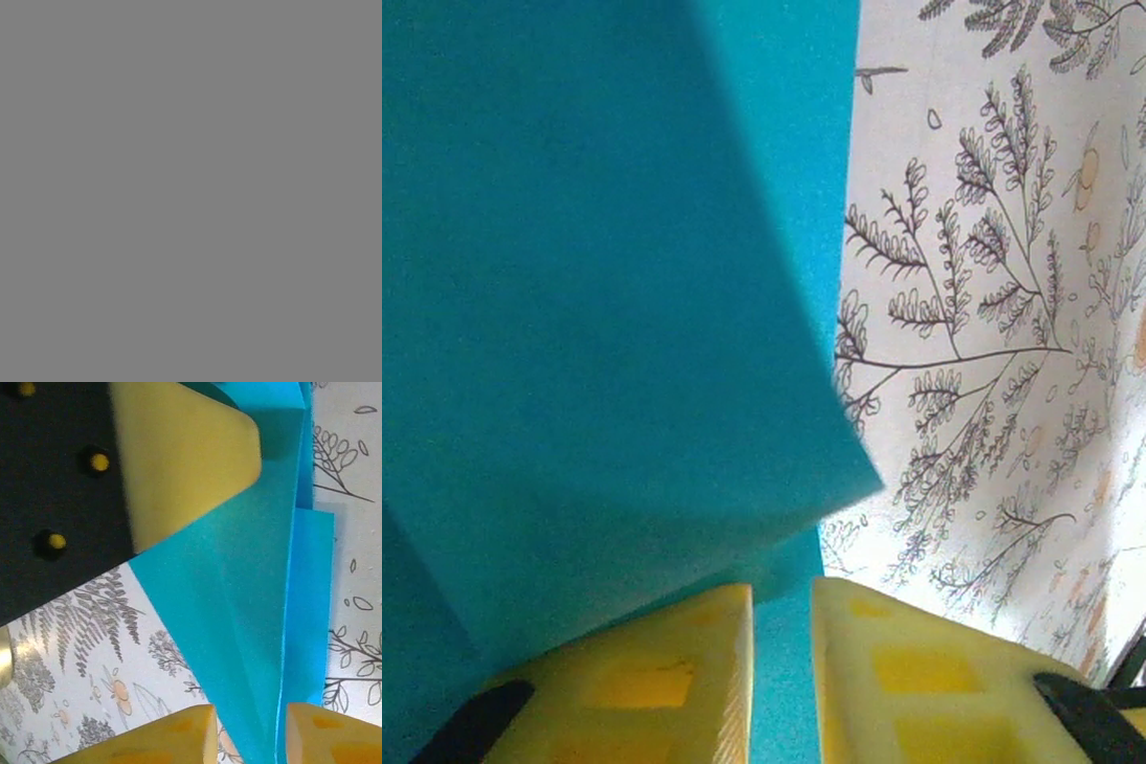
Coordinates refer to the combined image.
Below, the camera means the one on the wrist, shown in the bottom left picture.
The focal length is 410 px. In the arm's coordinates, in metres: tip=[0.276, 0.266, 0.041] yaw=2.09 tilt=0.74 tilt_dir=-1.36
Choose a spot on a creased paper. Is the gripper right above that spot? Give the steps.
Creased paper: at (233, 589)
Going straight down, the gripper lands at: (315, 678)
Gap right in the picture ≈ -0.027 m
Gap up in the picture ≈ 0.021 m
Picture right, in the arm's axes = (cos(yaw), sin(yaw)) = (cos(2.09), sin(2.09)) = (-0.496, 0.868)
Picture up, in the arm's axes = (-sin(yaw), cos(yaw)) = (-0.868, -0.496)
Move = gap right × picture right + gap up × picture up = -0.027 × (-0.496, 0.868) + 0.021 × (-0.868, -0.496) = (-0.005, -0.034) m
Goal = tip + move = (0.276, 0.266) + (-0.005, -0.034) = (0.271, 0.232) m
Length of the move = √((-0.005)² + (-0.034)²) = 0.034 m
Lined up (within 0.02 m)? 0.034 ≥ 0.02, so no
